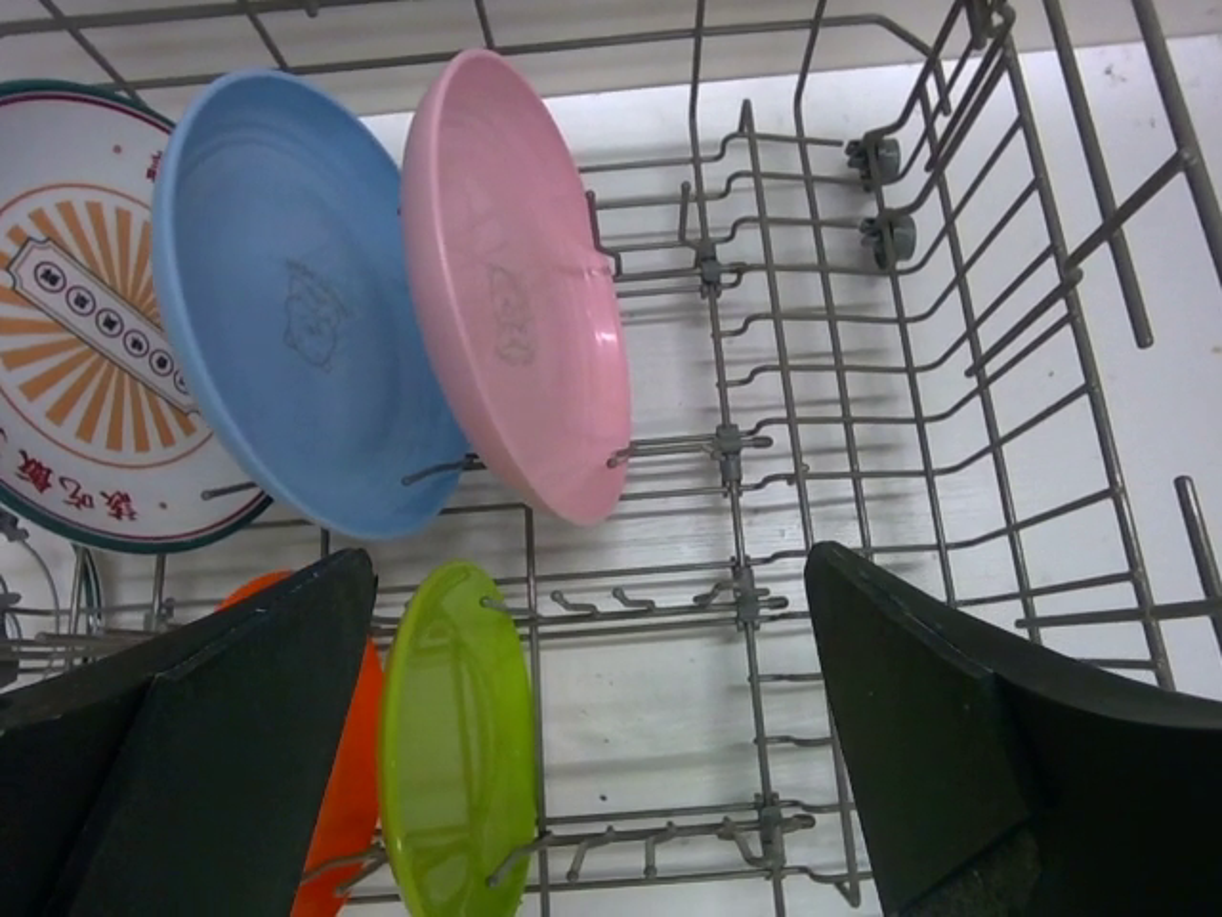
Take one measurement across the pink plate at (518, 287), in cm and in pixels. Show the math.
Real size: about 17.1 cm
Edges: (459, 57), (566, 518)
Size in the image = sqrt((566 - 459)^2 + (518 - 57)^2) = 473 px
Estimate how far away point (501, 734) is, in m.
0.327
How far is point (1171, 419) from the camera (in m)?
0.427
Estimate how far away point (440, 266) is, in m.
0.230
